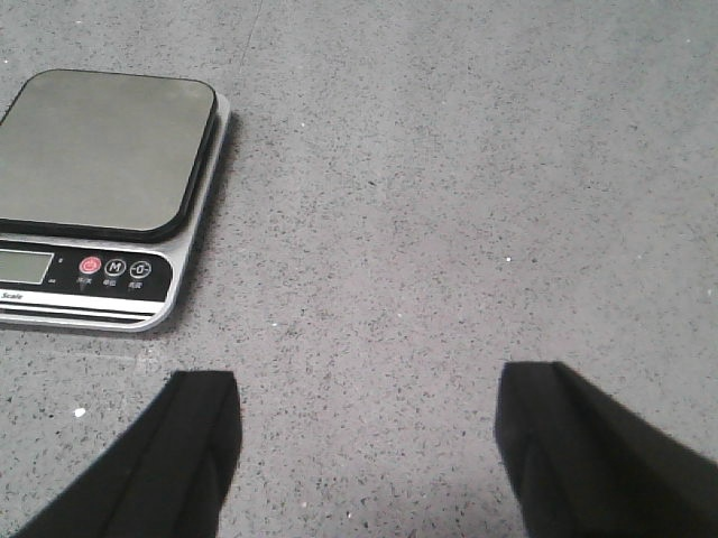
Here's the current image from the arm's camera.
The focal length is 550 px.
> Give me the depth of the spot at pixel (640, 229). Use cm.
The camera is 39.9 cm from the spot at pixel (640, 229).
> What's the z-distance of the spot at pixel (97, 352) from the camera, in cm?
31.9 cm from the camera.
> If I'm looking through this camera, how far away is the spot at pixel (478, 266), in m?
Estimated at 0.371 m.
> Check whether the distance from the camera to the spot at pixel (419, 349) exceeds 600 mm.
no
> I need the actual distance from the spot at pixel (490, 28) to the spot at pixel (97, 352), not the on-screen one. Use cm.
Around 45.1 cm.
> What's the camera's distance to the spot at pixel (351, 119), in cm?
The depth is 45.0 cm.
